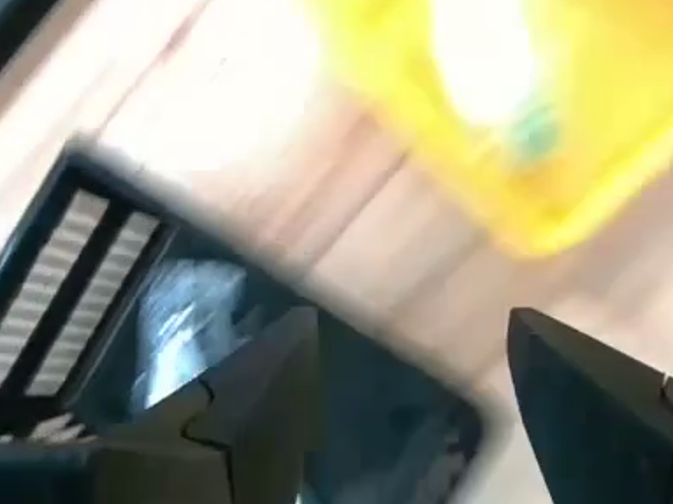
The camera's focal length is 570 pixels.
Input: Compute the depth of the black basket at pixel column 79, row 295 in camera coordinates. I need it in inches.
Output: 8.3
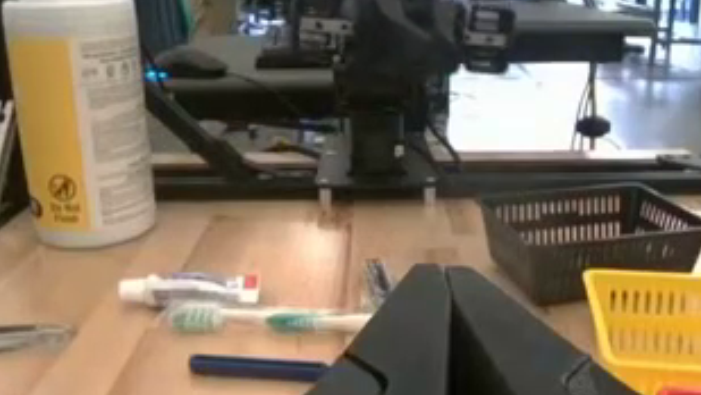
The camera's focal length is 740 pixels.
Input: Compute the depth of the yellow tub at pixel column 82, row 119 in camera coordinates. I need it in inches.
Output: 24.2
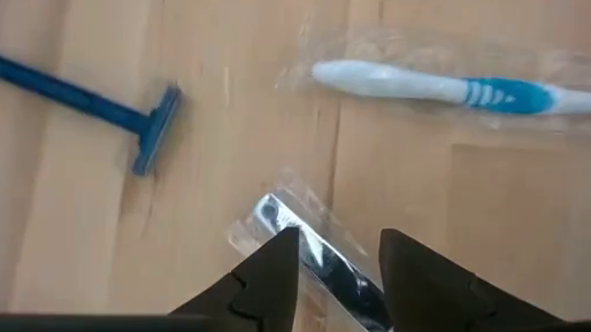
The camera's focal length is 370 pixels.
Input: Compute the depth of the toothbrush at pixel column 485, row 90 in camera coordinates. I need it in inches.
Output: 5.7
